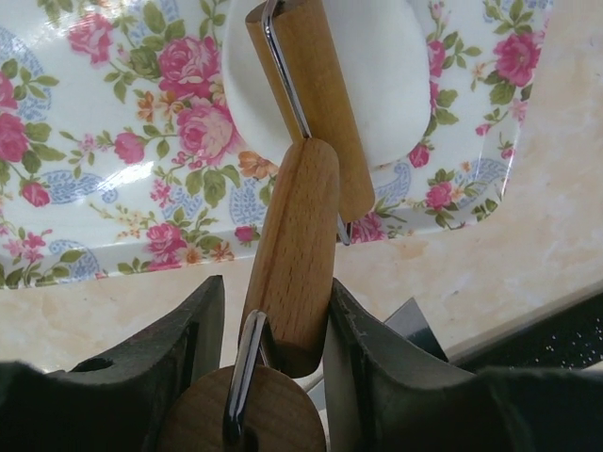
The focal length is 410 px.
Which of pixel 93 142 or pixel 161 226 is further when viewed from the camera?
pixel 161 226

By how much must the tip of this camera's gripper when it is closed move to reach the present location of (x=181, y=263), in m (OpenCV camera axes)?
(-0.058, 0.000, 0.082)

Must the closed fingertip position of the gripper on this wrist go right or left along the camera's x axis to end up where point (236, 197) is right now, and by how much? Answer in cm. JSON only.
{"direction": "left", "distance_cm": 2.5}

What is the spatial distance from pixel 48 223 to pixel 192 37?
0.399ft

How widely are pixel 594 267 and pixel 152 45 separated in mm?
336

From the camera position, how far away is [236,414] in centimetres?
7.9

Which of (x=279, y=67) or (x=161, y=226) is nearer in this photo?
(x=279, y=67)

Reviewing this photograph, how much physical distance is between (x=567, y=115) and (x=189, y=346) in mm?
254

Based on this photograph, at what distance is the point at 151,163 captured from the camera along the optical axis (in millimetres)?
201

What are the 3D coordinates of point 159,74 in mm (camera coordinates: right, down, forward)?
(-64, -69, 181)

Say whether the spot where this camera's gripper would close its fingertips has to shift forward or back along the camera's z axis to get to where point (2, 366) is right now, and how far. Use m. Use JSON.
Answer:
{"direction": "back", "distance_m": 0.116}

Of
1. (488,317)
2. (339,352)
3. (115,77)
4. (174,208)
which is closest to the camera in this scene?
(339,352)

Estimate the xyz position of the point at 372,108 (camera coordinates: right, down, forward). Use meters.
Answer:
(0.035, -0.058, 0.203)

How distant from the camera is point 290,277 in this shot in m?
0.122

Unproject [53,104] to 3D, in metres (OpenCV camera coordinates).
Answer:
(-0.113, -0.055, 0.178)

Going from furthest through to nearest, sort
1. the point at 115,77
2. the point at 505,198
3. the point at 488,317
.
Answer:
1. the point at 488,317
2. the point at 505,198
3. the point at 115,77

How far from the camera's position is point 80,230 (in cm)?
21.1

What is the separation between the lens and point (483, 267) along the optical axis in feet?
0.952

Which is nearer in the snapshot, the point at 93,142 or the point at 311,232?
the point at 311,232

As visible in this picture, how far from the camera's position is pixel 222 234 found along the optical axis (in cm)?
23.0

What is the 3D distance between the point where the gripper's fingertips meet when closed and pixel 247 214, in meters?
0.085

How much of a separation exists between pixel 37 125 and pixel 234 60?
0.096 m

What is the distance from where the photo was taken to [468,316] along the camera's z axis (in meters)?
0.313

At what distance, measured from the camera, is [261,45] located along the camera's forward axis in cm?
15.1

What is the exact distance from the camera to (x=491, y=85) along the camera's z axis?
0.220 metres

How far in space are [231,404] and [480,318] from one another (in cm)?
28.4

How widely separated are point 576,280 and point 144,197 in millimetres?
314
